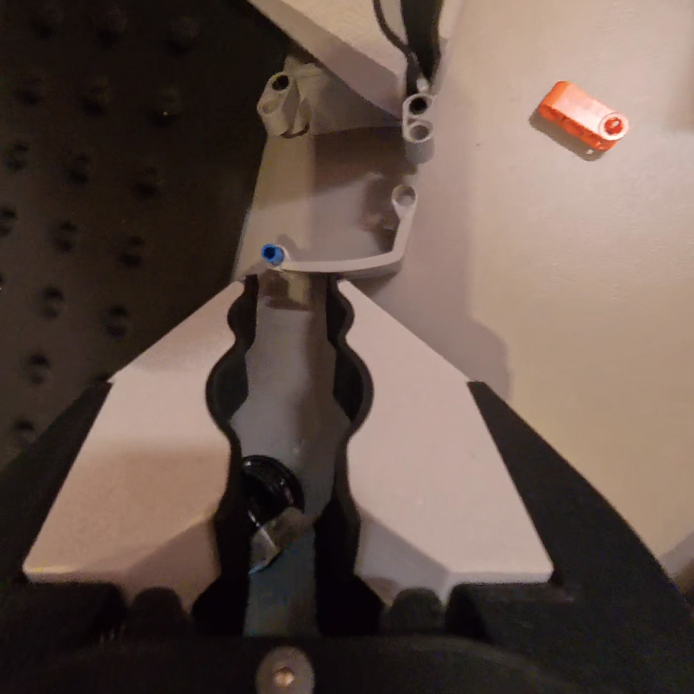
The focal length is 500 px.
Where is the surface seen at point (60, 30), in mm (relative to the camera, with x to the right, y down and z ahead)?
(-91, -101, 147)

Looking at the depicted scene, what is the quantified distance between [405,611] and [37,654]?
4.1 centimetres

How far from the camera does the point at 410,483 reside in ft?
0.251

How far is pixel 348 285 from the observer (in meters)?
0.126

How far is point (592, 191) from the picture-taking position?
0.152 metres

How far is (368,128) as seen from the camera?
0.157 metres

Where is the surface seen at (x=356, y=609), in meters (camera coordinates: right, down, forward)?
(0.002, 0.081, 0.160)

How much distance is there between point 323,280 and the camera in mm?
157

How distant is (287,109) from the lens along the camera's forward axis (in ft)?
0.447

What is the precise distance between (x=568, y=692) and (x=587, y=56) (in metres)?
0.160

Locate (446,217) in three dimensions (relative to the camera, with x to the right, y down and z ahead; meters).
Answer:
(0.029, -0.040, 0.156)

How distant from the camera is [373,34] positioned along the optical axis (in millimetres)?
109

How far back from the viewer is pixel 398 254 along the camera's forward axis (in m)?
0.139

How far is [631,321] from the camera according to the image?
5.99 inches
